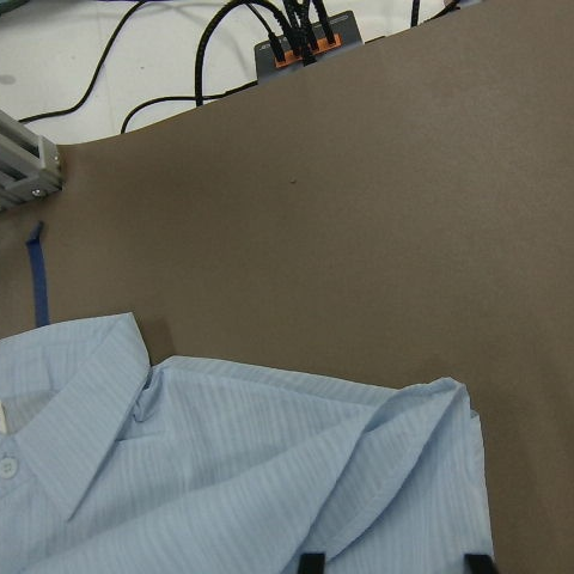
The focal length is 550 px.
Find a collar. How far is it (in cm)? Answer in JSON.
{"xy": [91, 361], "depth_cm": 33.9}
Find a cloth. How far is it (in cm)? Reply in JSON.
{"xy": [182, 465], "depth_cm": 31.5}
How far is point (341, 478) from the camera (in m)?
0.253
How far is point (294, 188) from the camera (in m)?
0.349
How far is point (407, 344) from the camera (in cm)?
30.9
